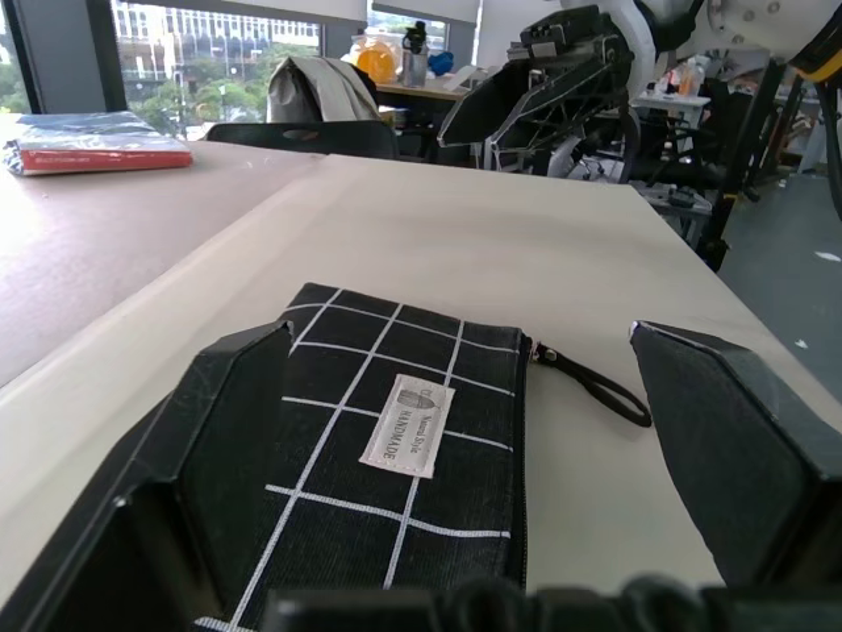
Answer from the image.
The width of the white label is 25 mm.
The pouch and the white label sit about 24 mm from each other.
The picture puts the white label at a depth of 209 mm.
